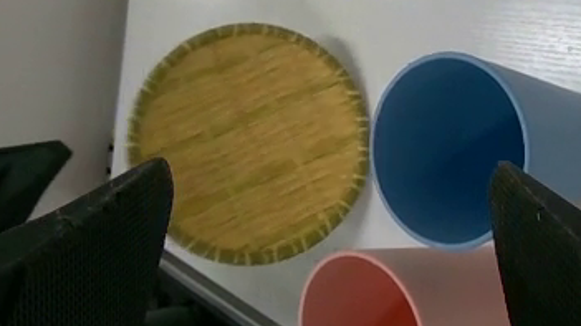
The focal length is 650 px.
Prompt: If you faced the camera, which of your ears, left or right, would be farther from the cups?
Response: right

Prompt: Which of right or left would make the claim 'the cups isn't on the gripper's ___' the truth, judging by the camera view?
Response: left

